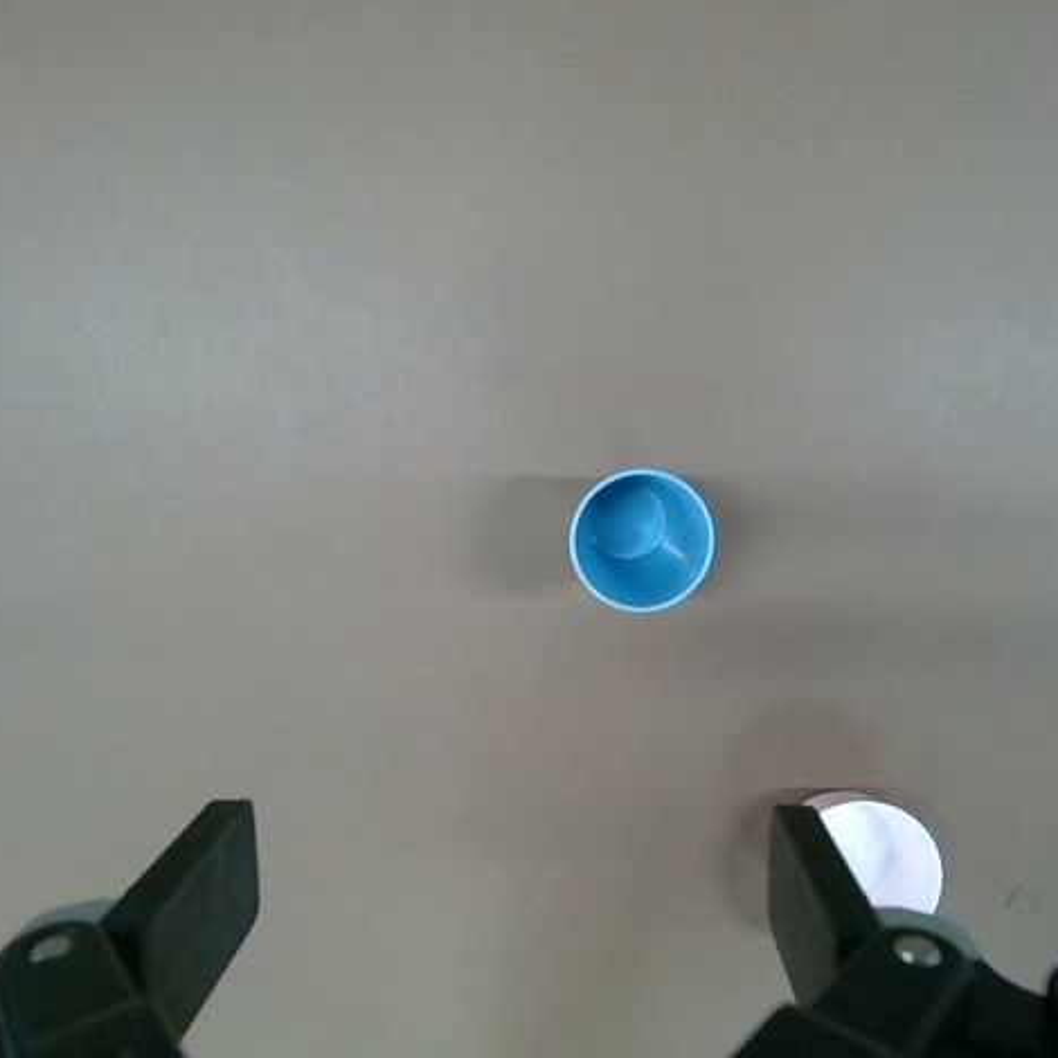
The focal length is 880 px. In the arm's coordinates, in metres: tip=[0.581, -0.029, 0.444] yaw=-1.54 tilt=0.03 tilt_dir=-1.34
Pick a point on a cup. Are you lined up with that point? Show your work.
Cup: at (642, 530)
Spot straight below the gripper: (535, 565)
Offset right in the picture ≈ 0.075 m
Offset up in the picture ≈ 0.024 m
Picture right, in the arm's axes = (cos(yaw), sin(yaw)) = (cos(-1.54), sin(-1.54)) = (0.031, -1.000)
Picture up, in the arm's axes = (-sin(yaw), cos(yaw)) = (1.000, 0.031)
Move = offset right × picture right + offset up × picture up = 0.075 × (0.031, -1.000) + 0.024 × (1.000, 0.031) = (0.026, -0.074) m
New position = tip + move = (0.581, -0.029) + (0.026, -0.074) = (0.607, -0.103) m
Length of the move = √(0.026² + (-0.074)²) = 0.078 m
Lined up (within 0.02 m)? 0.078 ≥ 0.02, so no
